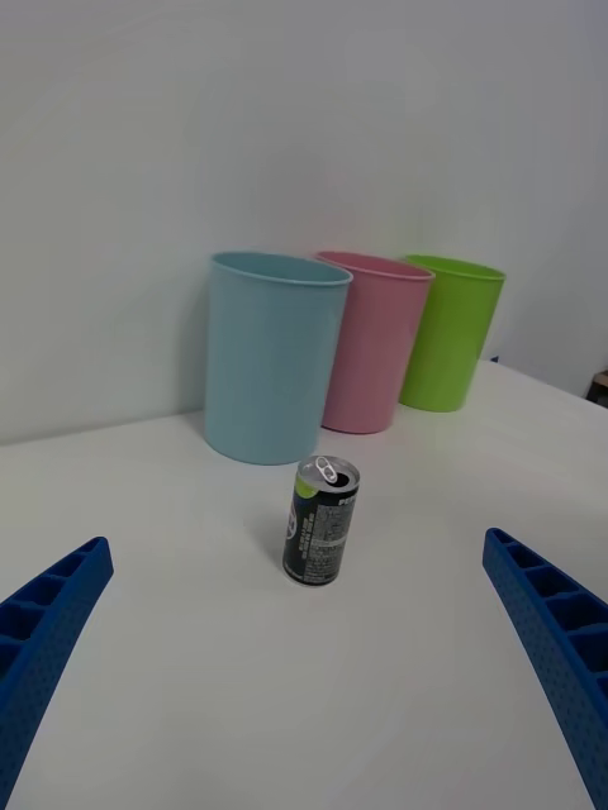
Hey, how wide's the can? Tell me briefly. It measures about 2.0 inches.
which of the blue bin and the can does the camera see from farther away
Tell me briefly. The blue bin is the more distant one.
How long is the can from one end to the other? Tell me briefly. Around 4.4 inches, longest side.
